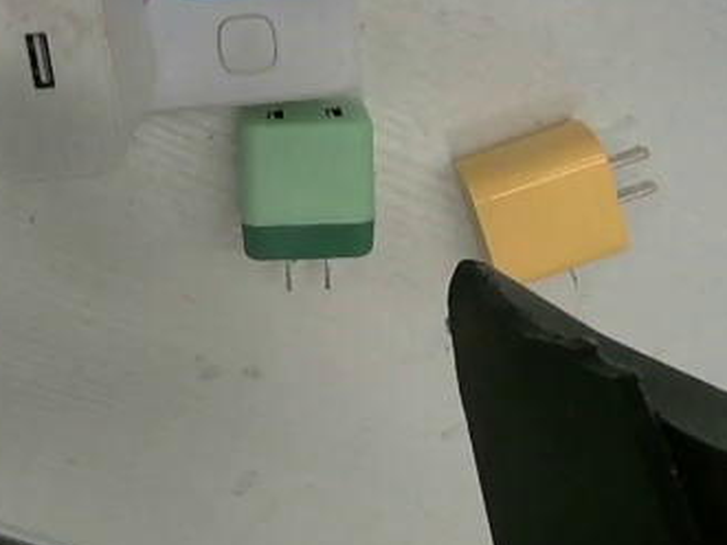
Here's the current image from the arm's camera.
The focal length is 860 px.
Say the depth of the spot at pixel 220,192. 29 centimeters
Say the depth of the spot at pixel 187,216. 29 centimeters
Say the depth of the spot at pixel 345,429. 34 centimeters
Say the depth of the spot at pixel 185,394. 32 centimeters
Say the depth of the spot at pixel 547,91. 28 centimeters
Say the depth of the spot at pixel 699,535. 7 centimeters
